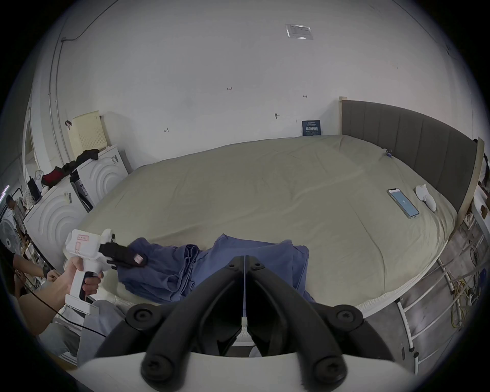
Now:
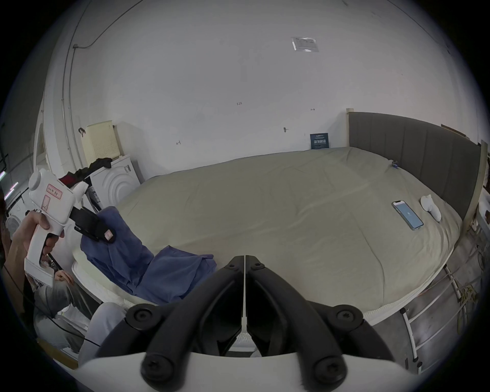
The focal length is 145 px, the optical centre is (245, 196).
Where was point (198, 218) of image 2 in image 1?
[188, 205]
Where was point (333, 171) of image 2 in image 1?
[327, 157]
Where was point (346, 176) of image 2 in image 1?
[340, 162]
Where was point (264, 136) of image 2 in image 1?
[255, 122]
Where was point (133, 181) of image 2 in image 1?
[121, 171]
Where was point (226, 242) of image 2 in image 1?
[219, 229]
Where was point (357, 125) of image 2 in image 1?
[351, 114]
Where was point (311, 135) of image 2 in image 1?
[303, 122]
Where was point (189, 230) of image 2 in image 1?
[179, 218]
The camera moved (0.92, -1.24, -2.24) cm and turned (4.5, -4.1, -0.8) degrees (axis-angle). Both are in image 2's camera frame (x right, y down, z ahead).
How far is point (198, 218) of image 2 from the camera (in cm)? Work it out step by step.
In image 1: (188, 205)
Lens distortion: small
With the camera's turn undone = (188, 205) rotated by (-4.5, 4.1, 0.8) degrees = (199, 215)
Shift in y = 215 - 218 = -3 px, too small to triangulate
Depth ~ 51.7 cm
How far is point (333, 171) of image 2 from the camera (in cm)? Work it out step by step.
In image 1: (327, 157)
Lens distortion: too large to triangulate
Depth ~ 62.5 cm
